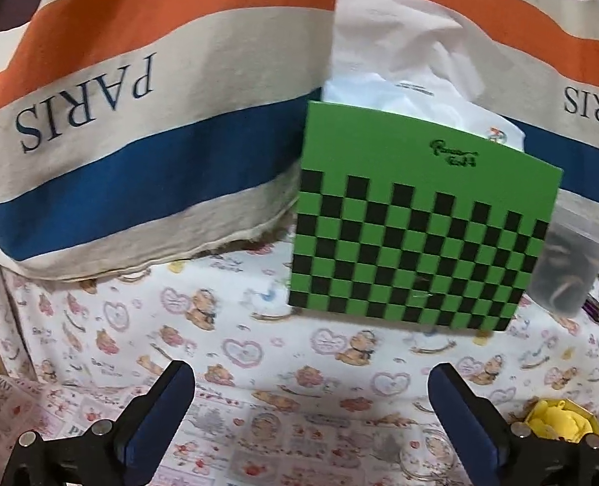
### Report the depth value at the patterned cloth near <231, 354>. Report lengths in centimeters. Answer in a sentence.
From where the picture was taken, the patterned cloth near <231, 354> is about 24.5 cm away.

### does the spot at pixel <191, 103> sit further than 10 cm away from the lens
yes

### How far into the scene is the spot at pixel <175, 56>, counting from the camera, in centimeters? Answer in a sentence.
Along the camera's viewing axis, the spot at pixel <175, 56> is 16.7 cm out.

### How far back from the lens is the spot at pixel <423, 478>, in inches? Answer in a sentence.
The spot at pixel <423, 478> lies at roughly 7.6 in from the camera.

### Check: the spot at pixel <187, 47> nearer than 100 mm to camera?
no

